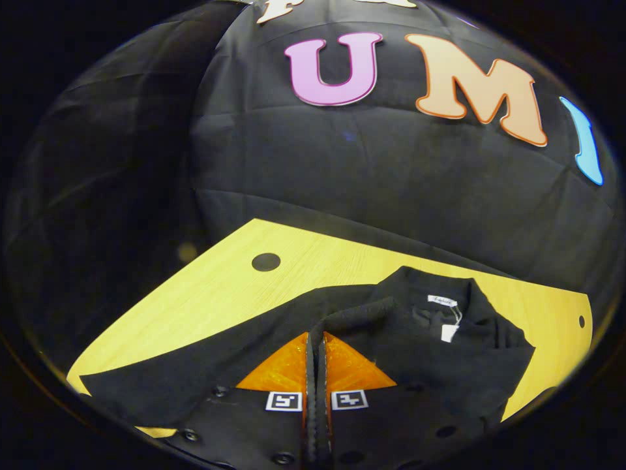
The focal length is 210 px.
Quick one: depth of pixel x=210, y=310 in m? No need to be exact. 0.26
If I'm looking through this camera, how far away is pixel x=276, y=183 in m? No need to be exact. 0.64
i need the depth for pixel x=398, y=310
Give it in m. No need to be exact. 0.25
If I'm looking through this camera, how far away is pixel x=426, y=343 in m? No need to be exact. 0.20
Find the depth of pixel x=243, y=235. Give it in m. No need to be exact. 0.44
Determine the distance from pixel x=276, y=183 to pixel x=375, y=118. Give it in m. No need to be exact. 0.36
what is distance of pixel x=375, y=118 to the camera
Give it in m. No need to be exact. 0.44
